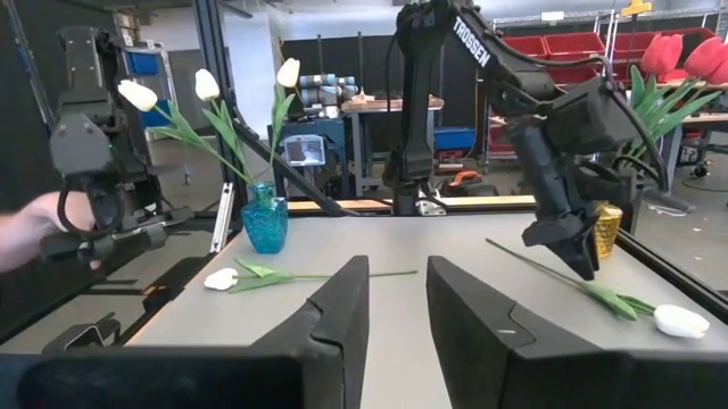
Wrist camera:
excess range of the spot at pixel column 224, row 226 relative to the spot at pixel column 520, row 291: 0.2 m
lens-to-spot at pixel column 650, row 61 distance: 0.5 m
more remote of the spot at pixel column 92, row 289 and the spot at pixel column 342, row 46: The spot at pixel column 342, row 46
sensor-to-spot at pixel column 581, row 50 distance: 3.5 m
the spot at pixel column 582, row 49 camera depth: 3.5 m
